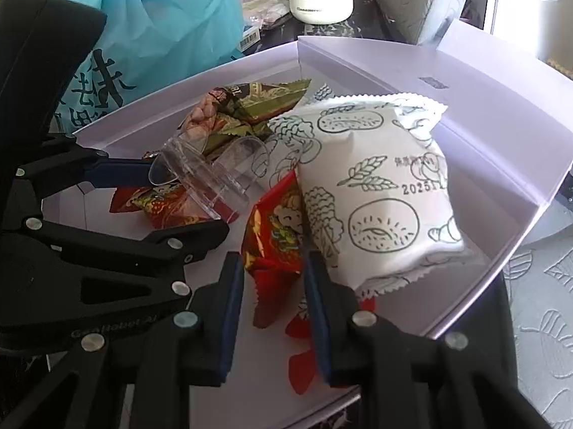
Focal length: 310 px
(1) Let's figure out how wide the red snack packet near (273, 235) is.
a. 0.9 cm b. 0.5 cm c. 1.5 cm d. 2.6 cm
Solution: d
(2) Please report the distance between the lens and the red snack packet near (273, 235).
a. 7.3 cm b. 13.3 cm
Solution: b
